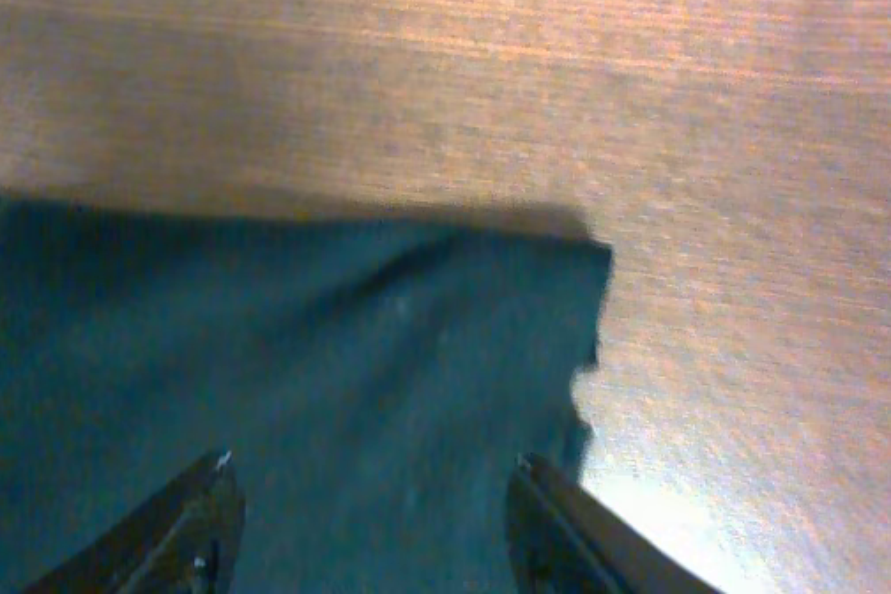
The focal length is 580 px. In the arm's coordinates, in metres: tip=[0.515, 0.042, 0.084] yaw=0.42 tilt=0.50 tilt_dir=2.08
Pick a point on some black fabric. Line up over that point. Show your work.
Black fabric: pixel (108, 345)
Going straight down, the gripper lands at: (388, 402)
Gap right in the image ≈ -0.094 m
Gap up in the image ≈ 0.017 m
Image right, in the arm's axes = (cos(yaw), sin(yaw)) = (cos(0.42), sin(0.42)) = (0.913, 0.408)
Image up, in the arm's axes = (-sin(yaw), cos(yaw)) = (-0.408, 0.913)
Move = gap right * image right + gap up * image up = -0.094 * (0.913, 0.408) + 0.017 * (-0.408, 0.913) = (-0.093, -0.023) m
Goal = tip + move = (0.515, 0.042) + (-0.093, -0.023) = (0.422, 0.019) m
Distance to move = sqrt((-0.093)^2 + (-0.023)^2) = 0.096 m
Already lined up (within 0.02 m)? 0.096 >= 0.02, so no
